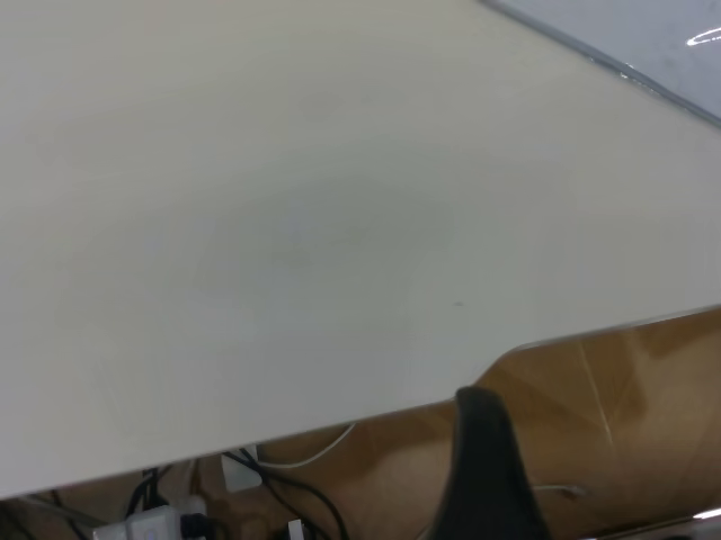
What's the spatial distance between the surface at column 394, row 433 and the wooden floor at column 631, row 384?
Answer:
41.9 centimeters.
Estimate how far the surface at column 610, row 258 lies from the surface at column 436, row 281 in the physical scene.
Answer:
11.4 centimeters.
Measure how far the surface at column 701, row 163 and the surface at column 401, row 294 are from each other.
Answer:
22.3 centimeters.
Which one is closer to the lens, the surface at column 450, row 119 or the wooden floor at column 631, row 384, in this image?
Answer:
The surface at column 450, row 119.
hey which is further back, the surface at column 701, row 163 or the surface at column 394, row 433
Answer:
The surface at column 394, row 433.
Find the depth of the surface at column 233, row 462.
Answer:
124.3 centimeters.
How distant is the surface at column 450, row 119 from the surface at column 233, row 462?
Answer:
93.4 centimeters.
Range to the surface at column 401, row 294?
Answer:
44.2 centimeters.
